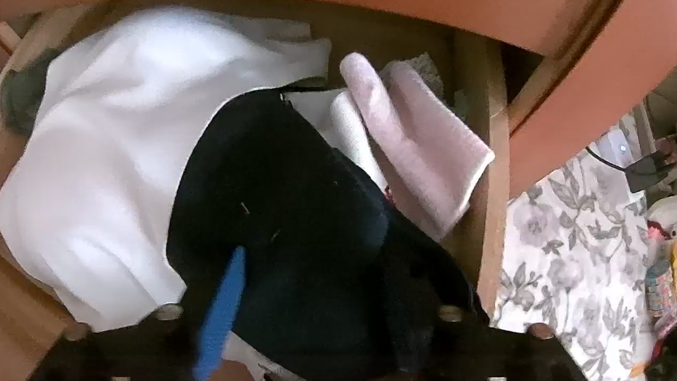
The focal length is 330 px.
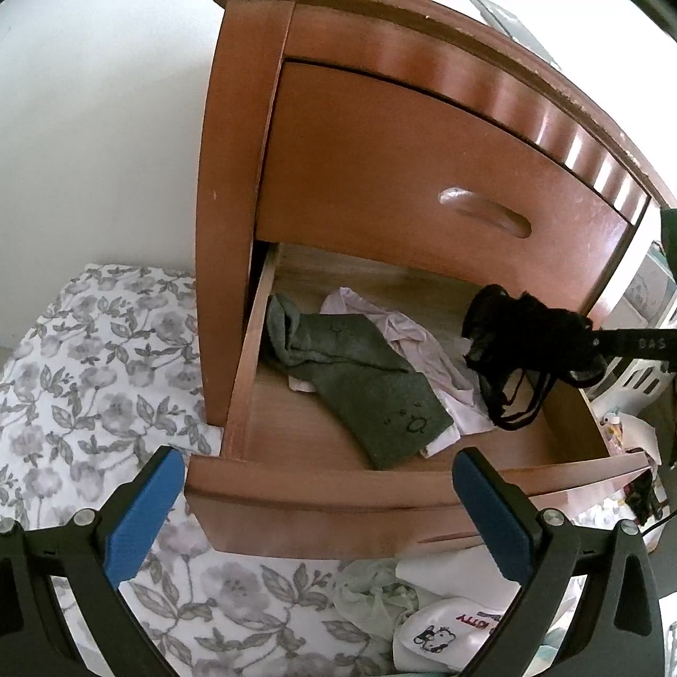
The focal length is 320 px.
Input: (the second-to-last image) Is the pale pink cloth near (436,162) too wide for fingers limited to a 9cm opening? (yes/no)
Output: no
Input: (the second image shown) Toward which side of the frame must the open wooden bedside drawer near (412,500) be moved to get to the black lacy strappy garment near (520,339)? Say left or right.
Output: right
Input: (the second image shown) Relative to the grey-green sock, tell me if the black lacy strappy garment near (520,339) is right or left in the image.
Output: right
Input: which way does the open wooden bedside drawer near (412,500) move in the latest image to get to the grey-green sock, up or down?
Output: up
